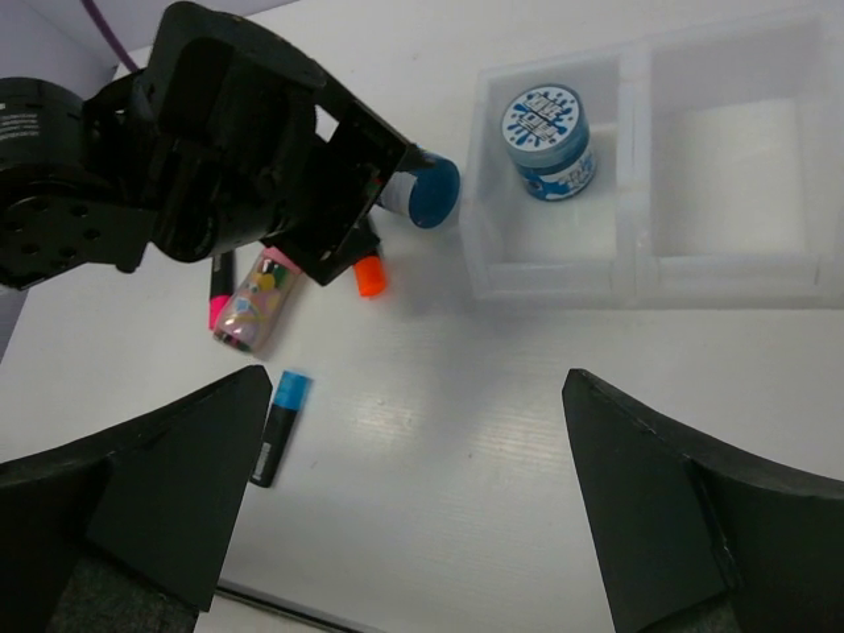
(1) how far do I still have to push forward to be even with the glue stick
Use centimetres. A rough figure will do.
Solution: 25
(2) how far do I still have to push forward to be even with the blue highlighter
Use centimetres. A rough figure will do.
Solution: 14
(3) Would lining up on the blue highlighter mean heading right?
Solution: No
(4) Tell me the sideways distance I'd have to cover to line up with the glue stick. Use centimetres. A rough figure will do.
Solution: 16 left
